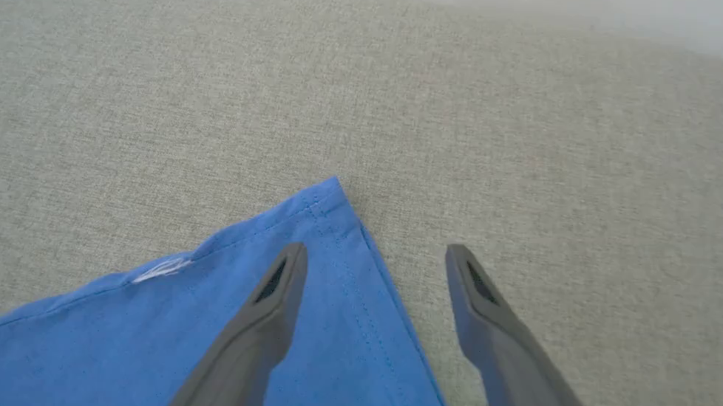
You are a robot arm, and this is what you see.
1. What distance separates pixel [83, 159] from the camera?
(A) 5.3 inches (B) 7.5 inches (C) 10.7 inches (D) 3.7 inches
B
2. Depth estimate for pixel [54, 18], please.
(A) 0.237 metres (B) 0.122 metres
A
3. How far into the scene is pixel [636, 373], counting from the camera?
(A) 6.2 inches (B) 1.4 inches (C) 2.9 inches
A
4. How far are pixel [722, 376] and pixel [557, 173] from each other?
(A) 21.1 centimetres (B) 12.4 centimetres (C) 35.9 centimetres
B
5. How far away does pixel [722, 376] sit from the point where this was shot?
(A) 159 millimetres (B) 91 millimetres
A
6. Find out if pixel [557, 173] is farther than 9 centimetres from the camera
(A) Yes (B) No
A
